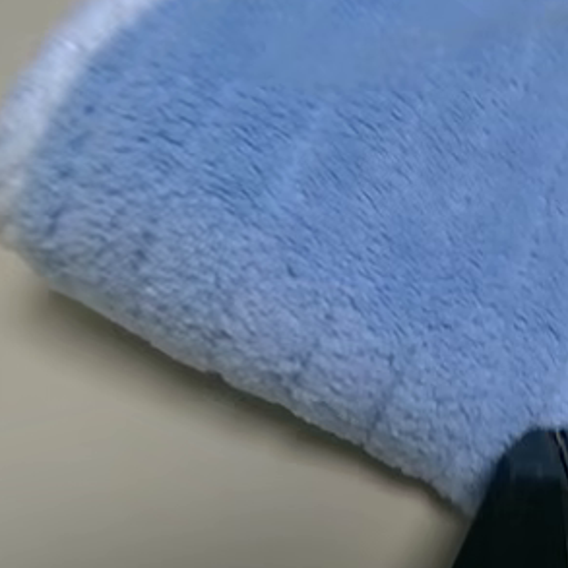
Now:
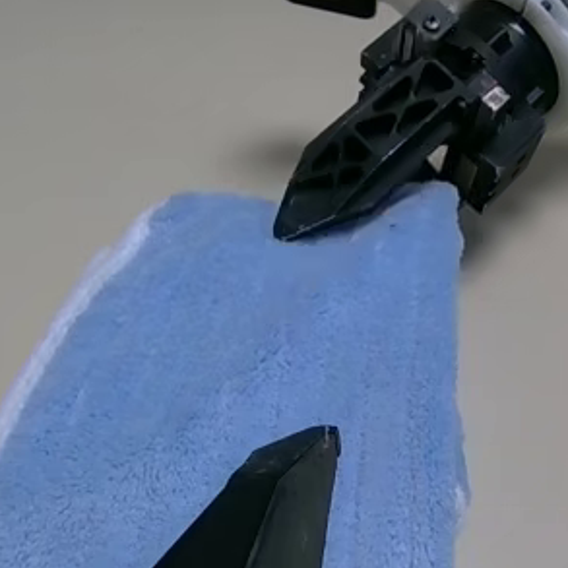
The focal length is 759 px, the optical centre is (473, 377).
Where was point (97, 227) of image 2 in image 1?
out of view
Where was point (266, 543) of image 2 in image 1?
on the gripper
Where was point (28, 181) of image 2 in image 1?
out of view
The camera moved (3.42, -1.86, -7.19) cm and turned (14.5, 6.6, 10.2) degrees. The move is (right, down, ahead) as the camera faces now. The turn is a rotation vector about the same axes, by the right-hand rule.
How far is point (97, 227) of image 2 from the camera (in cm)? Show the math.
Same point in image 1: out of view, so can't triangulate
Depth ~ 31.0 cm
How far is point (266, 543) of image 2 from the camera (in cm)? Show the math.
Same point in image 1: it moves with the camera, so can't triangulate
Depth ~ 8.6 cm
